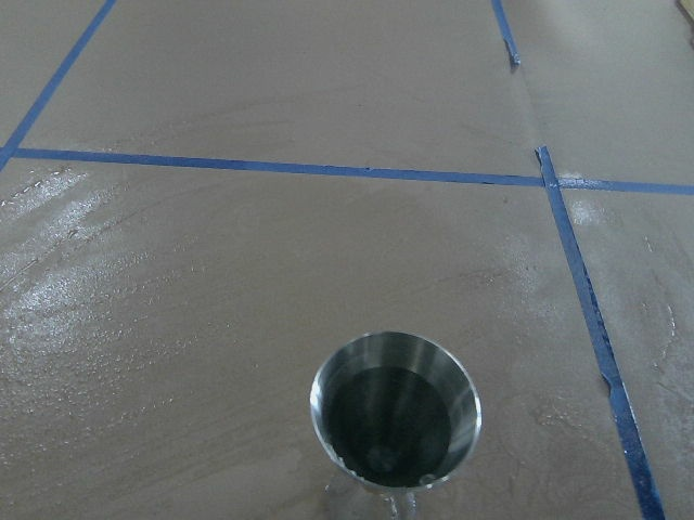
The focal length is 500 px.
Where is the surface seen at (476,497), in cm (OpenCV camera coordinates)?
(6.0, 11.0, 23.5)

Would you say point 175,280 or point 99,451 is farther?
point 175,280

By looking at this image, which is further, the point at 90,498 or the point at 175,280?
the point at 175,280

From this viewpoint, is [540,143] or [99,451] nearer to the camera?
[99,451]

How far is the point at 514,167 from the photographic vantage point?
14.96 inches

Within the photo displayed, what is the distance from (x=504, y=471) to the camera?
242mm

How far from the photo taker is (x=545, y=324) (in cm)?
29.5

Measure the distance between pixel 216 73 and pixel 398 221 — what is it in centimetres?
22.8

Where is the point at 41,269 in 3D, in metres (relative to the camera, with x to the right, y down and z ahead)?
(-0.186, 0.004, 0.306)

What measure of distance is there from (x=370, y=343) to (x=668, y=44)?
1.726ft

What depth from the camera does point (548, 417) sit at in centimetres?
26.0

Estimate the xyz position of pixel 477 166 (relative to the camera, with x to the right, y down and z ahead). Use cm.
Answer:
(9.8, -7.3, 37.9)

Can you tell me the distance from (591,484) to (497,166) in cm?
22.7

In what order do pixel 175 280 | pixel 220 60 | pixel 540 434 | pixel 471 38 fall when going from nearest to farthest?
pixel 540 434 < pixel 175 280 < pixel 220 60 < pixel 471 38

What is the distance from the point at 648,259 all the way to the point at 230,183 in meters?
0.29

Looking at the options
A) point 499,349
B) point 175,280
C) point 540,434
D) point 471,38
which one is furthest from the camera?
point 471,38

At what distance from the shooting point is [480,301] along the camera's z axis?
0.996ft

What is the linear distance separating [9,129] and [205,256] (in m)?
0.21

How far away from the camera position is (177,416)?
0.832 feet

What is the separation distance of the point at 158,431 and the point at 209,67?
12.88 inches

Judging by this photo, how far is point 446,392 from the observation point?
0.16 m

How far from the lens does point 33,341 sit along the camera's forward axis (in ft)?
0.91

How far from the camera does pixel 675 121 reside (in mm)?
424
